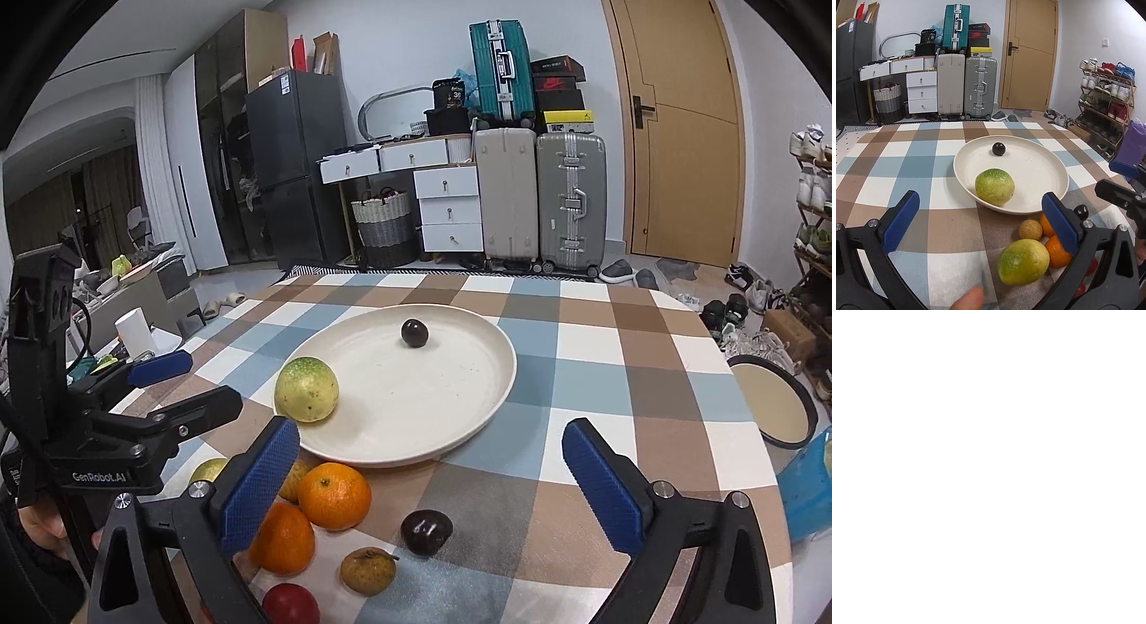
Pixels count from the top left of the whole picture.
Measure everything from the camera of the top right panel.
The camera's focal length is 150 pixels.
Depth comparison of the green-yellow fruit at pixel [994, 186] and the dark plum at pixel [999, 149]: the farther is the dark plum.
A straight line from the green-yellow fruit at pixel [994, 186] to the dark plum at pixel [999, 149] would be 141 millimeters long.
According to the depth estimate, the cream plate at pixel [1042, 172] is 304 millimeters from the camera.
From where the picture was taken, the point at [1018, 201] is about 236 millimeters away.
